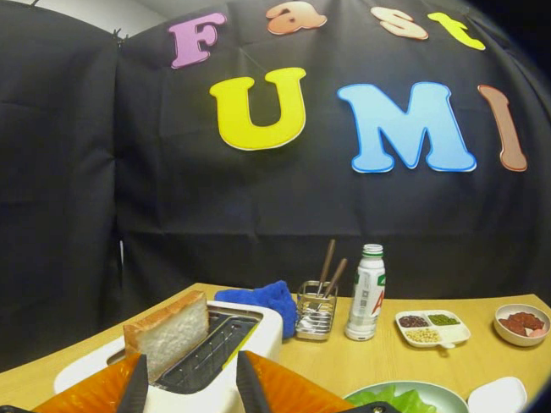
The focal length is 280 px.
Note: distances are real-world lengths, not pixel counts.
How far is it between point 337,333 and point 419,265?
342 millimetres

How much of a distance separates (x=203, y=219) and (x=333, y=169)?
0.431 meters

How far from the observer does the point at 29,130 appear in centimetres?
62.7

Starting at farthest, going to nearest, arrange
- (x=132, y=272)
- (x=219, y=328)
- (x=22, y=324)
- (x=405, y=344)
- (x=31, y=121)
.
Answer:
(x=132, y=272), (x=31, y=121), (x=22, y=324), (x=405, y=344), (x=219, y=328)

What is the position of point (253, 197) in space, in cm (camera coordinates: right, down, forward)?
(-6.3, -3.0, 81.2)

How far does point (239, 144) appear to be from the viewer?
0.833m

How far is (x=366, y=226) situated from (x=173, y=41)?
109.9 centimetres

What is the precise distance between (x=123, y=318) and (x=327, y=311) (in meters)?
0.881

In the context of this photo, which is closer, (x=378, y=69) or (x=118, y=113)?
(x=378, y=69)

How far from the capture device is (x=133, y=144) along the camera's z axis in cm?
95.0

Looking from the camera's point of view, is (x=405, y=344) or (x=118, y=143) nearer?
(x=405, y=344)

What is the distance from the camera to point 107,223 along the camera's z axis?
914mm

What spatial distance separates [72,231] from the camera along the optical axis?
2.514 ft

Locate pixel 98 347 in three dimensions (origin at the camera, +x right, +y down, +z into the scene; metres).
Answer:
(-0.317, 0.302, 0.375)

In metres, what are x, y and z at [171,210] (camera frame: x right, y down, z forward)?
(-0.345, 0.010, 0.883)

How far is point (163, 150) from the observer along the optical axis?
90.7cm

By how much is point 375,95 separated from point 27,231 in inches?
45.82

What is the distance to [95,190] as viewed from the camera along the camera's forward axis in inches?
34.54

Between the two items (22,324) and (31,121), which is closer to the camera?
(22,324)

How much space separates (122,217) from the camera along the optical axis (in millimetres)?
948

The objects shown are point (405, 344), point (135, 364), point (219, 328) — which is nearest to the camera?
point (135, 364)

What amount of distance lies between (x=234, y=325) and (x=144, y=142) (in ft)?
3.016

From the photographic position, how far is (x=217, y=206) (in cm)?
84.0
